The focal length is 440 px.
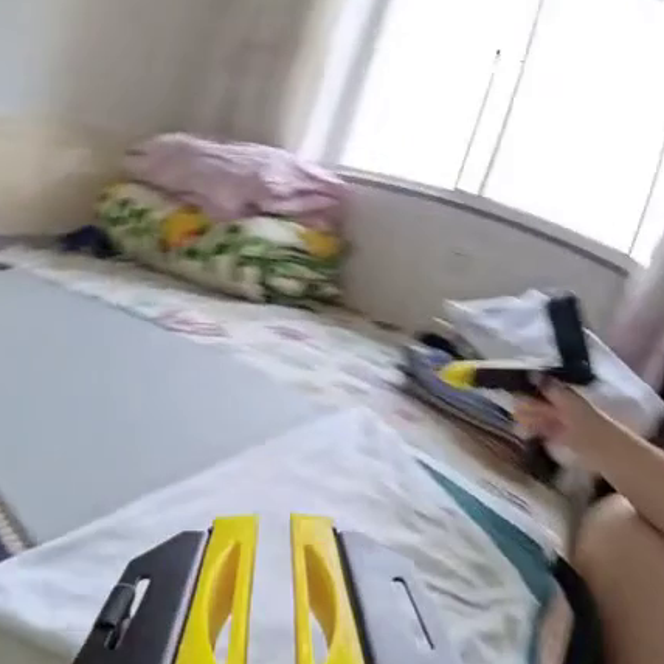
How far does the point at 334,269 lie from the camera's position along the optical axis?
2985 millimetres

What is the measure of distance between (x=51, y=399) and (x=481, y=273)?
244.9 centimetres

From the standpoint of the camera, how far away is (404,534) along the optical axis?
0.625m

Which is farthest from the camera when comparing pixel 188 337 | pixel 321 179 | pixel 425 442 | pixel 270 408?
pixel 321 179

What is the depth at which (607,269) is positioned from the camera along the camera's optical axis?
2.320 m

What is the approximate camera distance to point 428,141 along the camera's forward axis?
322.9cm

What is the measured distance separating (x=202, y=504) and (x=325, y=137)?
3452mm

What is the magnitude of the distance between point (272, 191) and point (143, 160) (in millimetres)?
1091

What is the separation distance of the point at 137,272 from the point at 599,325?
8.627ft

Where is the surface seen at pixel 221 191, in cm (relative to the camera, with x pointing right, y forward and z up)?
(-58.2, 245.0, 81.6)

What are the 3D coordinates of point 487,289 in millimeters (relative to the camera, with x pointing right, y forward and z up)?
(913, 2612, 294)

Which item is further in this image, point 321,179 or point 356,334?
point 321,179

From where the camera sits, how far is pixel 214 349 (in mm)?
1231

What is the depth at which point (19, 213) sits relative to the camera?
8.981 ft

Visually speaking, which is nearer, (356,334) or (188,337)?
(188,337)

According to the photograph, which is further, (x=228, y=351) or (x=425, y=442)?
(x=228, y=351)

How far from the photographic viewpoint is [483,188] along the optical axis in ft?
9.755

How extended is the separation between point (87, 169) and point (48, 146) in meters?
0.369

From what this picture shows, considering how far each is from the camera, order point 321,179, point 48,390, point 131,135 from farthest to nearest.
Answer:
point 131,135 > point 321,179 > point 48,390

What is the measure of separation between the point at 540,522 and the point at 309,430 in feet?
1.919

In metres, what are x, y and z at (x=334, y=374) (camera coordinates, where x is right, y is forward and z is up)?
(0.008, 1.425, -0.135)

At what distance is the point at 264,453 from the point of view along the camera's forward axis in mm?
729

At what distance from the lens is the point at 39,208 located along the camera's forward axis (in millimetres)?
2856
